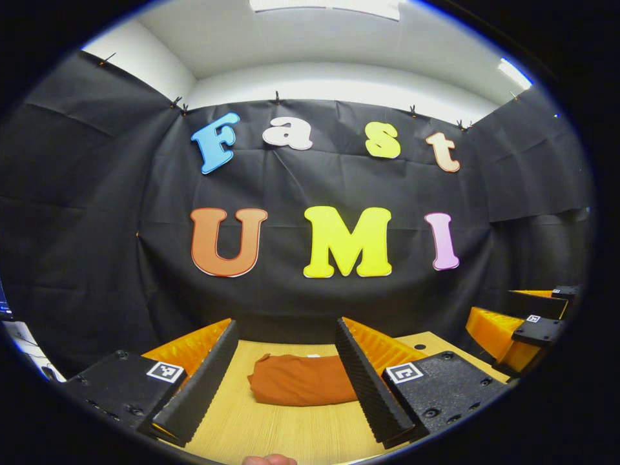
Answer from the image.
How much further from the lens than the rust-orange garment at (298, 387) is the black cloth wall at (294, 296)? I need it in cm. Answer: ~32.5 cm
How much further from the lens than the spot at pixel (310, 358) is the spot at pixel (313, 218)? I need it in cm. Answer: ~19.9 cm
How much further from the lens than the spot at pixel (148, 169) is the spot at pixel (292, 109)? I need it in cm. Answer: ~16.1 cm
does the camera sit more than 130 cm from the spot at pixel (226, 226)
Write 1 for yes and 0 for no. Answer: 0
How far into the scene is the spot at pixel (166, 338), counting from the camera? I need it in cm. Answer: ~62.9 cm
